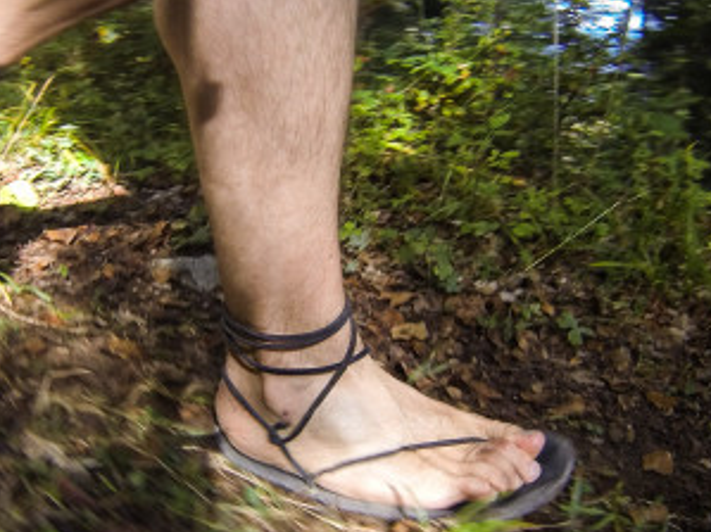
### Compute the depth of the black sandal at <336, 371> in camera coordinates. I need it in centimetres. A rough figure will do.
62 cm.

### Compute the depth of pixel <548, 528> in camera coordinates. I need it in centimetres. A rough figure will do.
66 cm.

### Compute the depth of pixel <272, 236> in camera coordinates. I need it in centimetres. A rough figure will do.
56 cm.

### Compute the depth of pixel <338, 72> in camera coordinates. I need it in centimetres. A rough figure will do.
56 cm.

